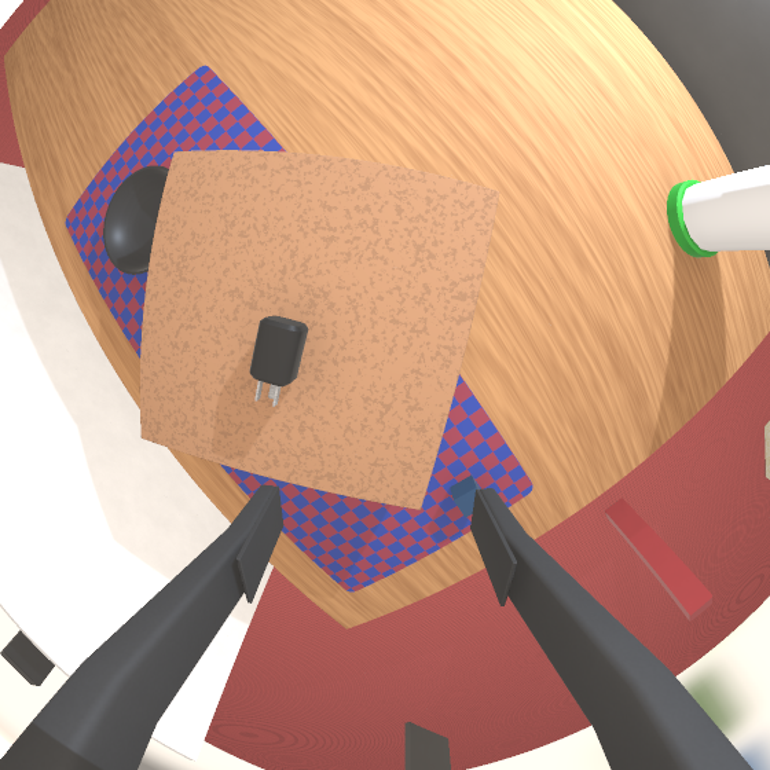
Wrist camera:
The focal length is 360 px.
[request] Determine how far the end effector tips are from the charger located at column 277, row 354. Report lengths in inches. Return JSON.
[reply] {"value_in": 4.8}
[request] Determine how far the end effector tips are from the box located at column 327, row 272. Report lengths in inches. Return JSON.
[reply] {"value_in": 6.3}
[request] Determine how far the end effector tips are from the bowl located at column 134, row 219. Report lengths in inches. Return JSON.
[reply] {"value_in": 14.9}
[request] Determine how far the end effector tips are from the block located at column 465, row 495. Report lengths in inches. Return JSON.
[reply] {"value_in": 9.0}
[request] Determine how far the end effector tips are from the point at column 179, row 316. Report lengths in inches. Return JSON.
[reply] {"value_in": 8.3}
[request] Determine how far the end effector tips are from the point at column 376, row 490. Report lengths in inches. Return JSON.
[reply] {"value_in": 5.7}
